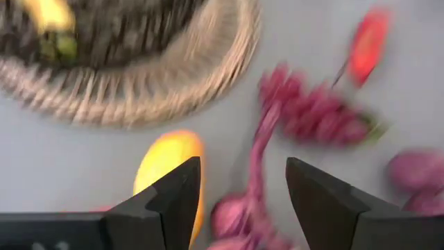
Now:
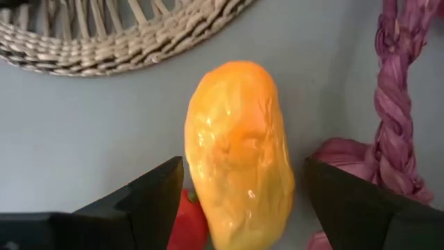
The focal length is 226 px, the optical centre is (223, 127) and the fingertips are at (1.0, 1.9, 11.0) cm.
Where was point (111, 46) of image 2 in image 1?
[104, 106]
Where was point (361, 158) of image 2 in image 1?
[240, 200]
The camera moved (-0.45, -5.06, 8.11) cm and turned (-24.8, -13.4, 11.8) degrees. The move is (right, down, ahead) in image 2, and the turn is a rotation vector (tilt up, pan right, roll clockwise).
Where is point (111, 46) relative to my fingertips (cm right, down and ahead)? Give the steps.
In image 1: (104, 106)
Lens distortion: small
Without the rotation = (104, 106) rotated by (24.8, 13.4, -11.8) degrees = (144, 26)
Shift in x = 144 - 111 = 33 px
Pixels from centre = 144 - 223 = -79 px
Depth = (focal length · move right - pixels from centre · move ahead) / shift = (226 · (-0.45) - (-79) · 8.11) / 33 = (-101.7 - (-640.69)) / 33 = 538.99 / 33 = 16.3 cm
Right of the camera = (x - centre x) · depth / focal length = (111 - 223) · 16.3 / 226 = -8.1 cm
Down from the camera = (y - centre y) · depth / focal length = (46 - 127) · 16.3 / 226 = -5.8 cm
Offset = (right, down, depth) - fingertips = (-8.1, -5.8, 16.3) - (1.0, 1.9, 11.0) = (-9.1, -7.7, 5.3) cm
Would closing now pinch that exact spot? no
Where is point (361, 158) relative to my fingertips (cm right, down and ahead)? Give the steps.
In image 1: (240, 200)
Lens distortion: small
Without the rotation = (240, 200) rotated by (24.8, 13.4, -11.8) degrees = (299, 90)
Shift in y = 90 - 158 = -68 px
Pixels from centre = 90 - 127 = -37 px
Depth = (focal length · move down - pixels from centre · move ahead) / shift = (226 · (-5.06) - (-37) · 8.11) / (-68) = (-1143.56 - (-300.07)) / (-68) = -843.49 / (-68) = 12.4 cm
Right of the camera = (x - centre x) · depth / focal length = (361 - 223) · 12.4 / 226 = 7.6 cm
Down from the camera = (y - centre y) · depth / focal length = (158 - 127) · 12.4 / 226 = 1.7 cm
Offset = (right, down, depth) - fingertips = (7.6, 1.7, 12.4) - (1.0, 1.9, 11.0) = (6.6, -0.2, 1.4) cm
Would closing now pinch that exact spot? no
